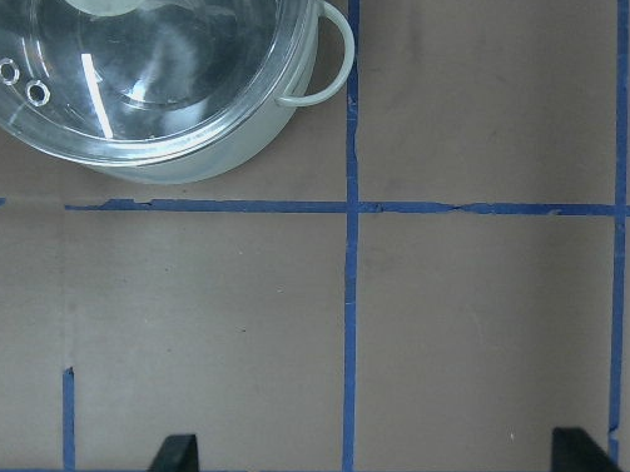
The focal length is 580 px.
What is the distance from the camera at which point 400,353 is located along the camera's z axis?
512 millimetres

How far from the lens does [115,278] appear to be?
51.3cm

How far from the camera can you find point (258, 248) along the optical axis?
0.51m

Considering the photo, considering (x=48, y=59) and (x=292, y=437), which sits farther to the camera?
(x=292, y=437)

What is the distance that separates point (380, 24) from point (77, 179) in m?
0.30

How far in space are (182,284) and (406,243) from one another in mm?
199

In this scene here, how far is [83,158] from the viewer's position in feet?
1.22

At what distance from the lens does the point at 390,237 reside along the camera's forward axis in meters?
0.51

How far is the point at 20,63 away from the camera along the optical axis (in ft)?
1.35

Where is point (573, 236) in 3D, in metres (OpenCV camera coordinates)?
(0.227, 0.000, 0.509)

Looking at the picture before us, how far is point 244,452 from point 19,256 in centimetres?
26.2

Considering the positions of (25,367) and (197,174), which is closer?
(197,174)

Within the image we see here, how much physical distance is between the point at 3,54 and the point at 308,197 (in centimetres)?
25.0

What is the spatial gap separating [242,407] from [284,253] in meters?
0.14

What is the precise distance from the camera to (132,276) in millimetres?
513

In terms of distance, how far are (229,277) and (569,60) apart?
0.35 meters

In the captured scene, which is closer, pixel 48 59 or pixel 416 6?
pixel 48 59

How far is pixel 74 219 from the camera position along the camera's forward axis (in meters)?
0.51

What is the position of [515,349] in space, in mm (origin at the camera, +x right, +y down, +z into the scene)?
(177, 101, 512)

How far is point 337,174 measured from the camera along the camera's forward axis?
50.8 centimetres

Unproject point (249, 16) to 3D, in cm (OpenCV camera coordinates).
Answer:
(-5.1, -17.3, 46.0)
